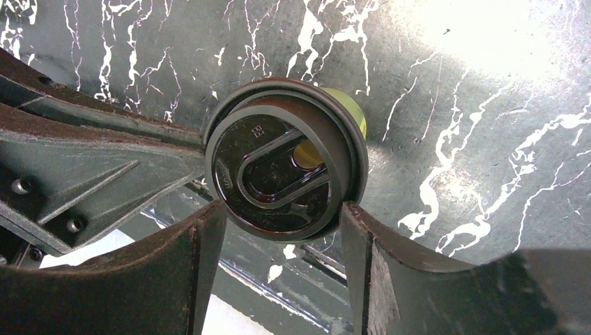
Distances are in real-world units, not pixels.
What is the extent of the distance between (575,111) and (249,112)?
21.6 cm

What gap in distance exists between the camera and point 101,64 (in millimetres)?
317

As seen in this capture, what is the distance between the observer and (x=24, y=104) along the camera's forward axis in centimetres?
13.4

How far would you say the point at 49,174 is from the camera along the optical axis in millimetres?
133

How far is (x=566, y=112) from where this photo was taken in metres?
0.200

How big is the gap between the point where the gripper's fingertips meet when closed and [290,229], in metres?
0.012

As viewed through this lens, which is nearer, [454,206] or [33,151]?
[33,151]

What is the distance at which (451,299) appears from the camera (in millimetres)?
51

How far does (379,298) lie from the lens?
0.083 m

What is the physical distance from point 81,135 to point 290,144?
0.090 metres

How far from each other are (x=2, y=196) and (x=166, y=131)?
0.071 m

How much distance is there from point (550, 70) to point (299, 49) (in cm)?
17.4

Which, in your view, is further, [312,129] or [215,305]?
[215,305]

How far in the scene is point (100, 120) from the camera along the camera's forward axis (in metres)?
0.149

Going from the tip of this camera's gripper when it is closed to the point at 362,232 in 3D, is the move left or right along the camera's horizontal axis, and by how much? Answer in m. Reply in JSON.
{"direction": "right", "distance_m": 0.030}

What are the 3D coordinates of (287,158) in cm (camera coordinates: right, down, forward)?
(-0.4, -0.6, 14.7)

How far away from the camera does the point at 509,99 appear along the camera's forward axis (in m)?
0.208

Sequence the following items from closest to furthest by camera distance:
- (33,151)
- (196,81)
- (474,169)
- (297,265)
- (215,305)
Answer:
(33,151), (474,169), (196,81), (297,265), (215,305)

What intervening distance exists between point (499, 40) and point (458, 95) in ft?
0.135

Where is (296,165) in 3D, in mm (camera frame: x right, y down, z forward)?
(0, -2, 147)

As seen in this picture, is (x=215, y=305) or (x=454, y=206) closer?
(x=454, y=206)

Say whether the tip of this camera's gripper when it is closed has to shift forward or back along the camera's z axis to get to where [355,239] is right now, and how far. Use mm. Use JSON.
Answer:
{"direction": "back", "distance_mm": 38}

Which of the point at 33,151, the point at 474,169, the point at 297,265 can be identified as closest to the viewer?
the point at 33,151

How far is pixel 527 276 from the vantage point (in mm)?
35

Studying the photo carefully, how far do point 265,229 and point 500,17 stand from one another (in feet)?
0.663

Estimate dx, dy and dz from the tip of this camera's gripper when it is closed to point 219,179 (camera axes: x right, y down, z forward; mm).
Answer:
(-30, -13, 3)

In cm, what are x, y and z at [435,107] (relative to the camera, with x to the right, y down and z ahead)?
(10.4, -4.7, 22.5)
